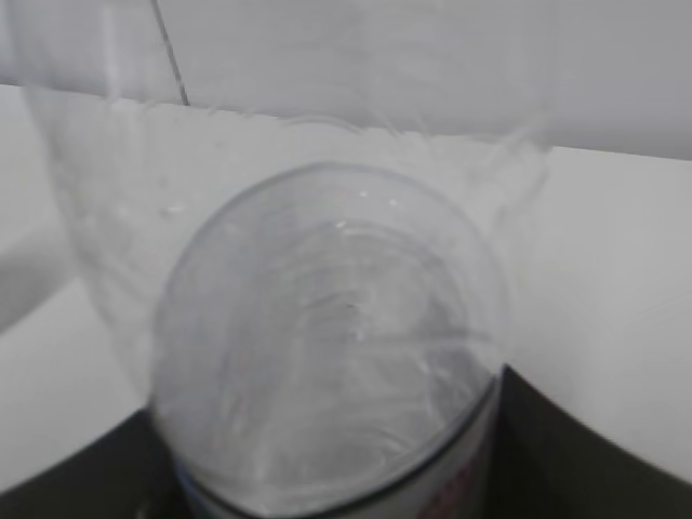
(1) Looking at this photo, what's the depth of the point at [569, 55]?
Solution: Approx. 32.0 cm
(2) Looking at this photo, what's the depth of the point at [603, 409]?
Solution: Approx. 19.3 cm
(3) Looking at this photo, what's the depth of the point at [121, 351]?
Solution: Approx. 25.5 cm
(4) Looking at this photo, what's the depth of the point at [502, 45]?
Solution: Approx. 33.1 cm
